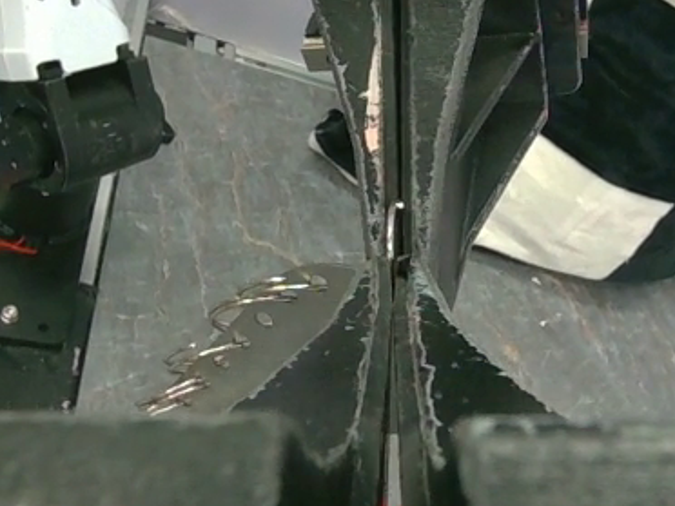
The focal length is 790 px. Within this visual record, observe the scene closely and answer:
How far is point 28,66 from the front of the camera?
422 millimetres

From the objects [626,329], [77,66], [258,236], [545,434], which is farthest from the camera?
[626,329]

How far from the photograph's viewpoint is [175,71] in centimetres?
69.3

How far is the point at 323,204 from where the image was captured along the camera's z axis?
0.673m

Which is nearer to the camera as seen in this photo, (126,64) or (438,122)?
(438,122)

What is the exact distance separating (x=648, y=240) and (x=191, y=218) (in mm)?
397

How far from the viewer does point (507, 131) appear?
0.197 m

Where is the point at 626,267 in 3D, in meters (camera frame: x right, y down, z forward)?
(0.270, 0.013, 0.714)

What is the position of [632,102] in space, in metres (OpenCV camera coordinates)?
(0.230, -0.117, 0.587)

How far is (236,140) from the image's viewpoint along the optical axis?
0.673 meters

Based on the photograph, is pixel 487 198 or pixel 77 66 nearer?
pixel 487 198

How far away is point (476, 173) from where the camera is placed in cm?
19.0

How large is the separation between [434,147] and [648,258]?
0.621m

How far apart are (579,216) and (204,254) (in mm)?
312

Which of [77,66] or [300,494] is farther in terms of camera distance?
[77,66]

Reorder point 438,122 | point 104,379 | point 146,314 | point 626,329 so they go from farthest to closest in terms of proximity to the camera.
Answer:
point 626,329
point 146,314
point 104,379
point 438,122

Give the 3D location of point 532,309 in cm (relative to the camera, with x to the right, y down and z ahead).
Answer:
(17.7, 5.0, 70.1)

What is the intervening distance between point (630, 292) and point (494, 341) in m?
0.202

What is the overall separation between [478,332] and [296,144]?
0.751 feet

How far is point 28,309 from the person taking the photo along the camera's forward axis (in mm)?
505

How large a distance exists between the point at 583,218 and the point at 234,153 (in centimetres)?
30.1

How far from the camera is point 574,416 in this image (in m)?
0.646

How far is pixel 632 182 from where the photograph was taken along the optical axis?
62.9 centimetres
